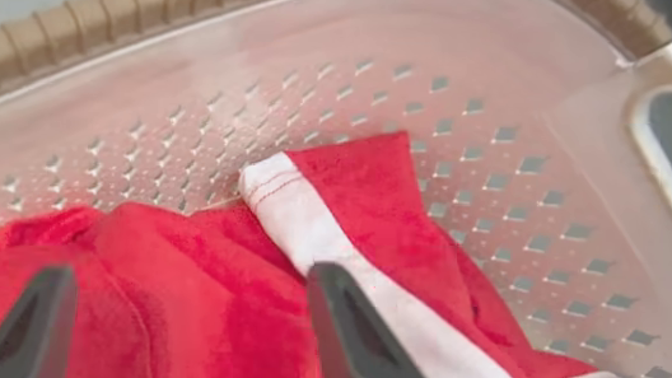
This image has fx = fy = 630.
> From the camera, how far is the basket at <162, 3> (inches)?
Close to 5.2 in.
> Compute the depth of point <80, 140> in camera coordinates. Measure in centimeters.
Depth: 15.9 cm.
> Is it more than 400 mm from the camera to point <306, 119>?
Nope.
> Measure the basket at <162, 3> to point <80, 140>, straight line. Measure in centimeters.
4.8 cm
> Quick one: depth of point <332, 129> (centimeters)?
About 23.0 cm.
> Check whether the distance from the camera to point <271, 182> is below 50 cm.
Yep.
